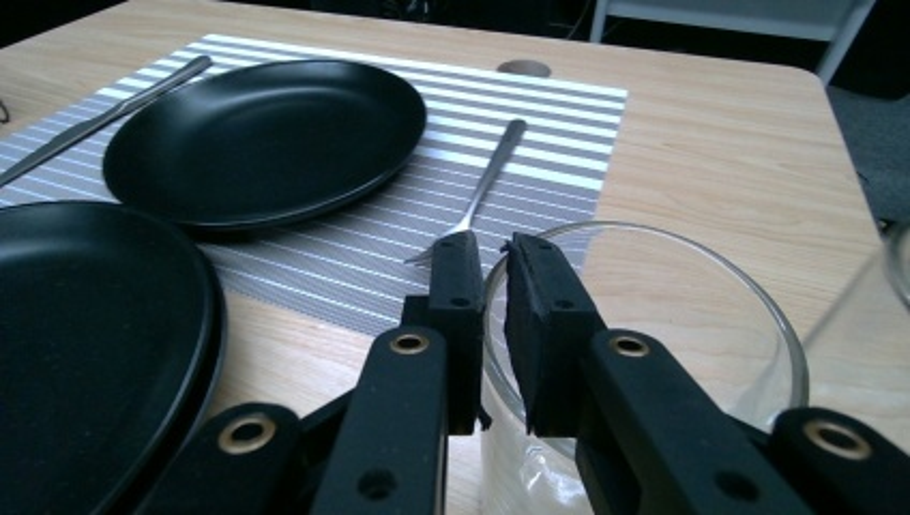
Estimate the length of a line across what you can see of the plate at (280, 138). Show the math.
True span ~ 20.1 cm
Edge pixels: (104, 178), (426, 113)
Span in pixels = sqrt((426 - 104)**2 + (178 - 113)**2) = 328 px
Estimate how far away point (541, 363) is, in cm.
8.1
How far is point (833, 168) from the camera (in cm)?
30.7
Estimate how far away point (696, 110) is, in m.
0.37
